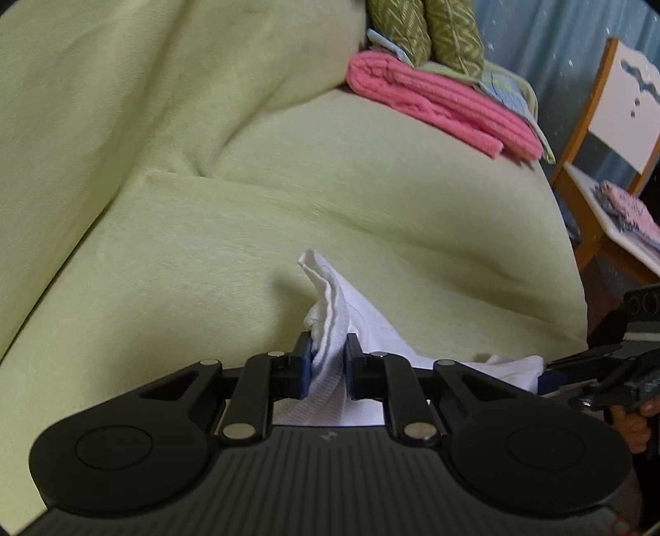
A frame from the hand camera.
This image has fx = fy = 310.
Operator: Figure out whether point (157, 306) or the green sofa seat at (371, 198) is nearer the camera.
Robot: point (157, 306)
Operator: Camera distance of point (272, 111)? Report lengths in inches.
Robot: 19.1 inches
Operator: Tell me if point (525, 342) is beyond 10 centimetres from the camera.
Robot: yes
